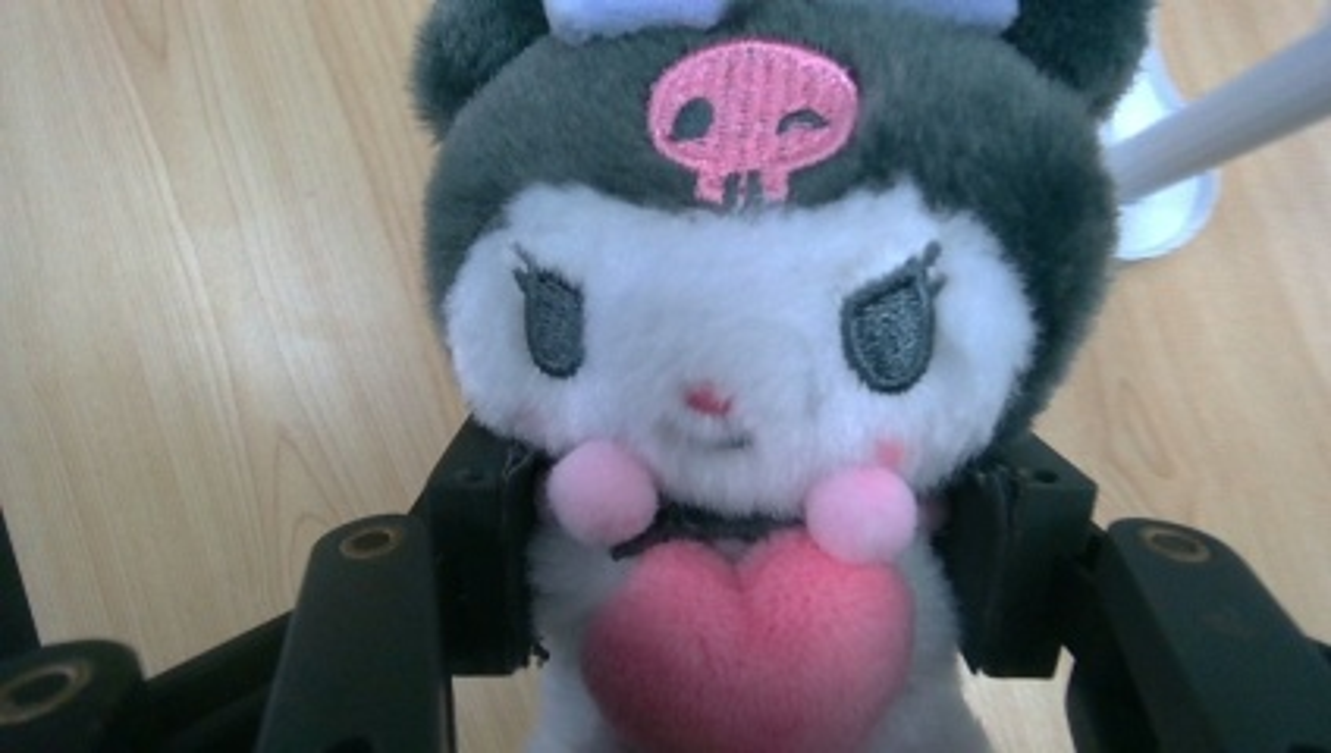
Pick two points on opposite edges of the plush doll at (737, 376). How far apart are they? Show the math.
Real span ≈ 6.6 cm
Opposite edges: (456, 376), (1059, 376)
Apparent span = 1059 - 456 = 603 px
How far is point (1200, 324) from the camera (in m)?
0.23
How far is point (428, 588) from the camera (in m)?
0.06
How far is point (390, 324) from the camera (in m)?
0.23
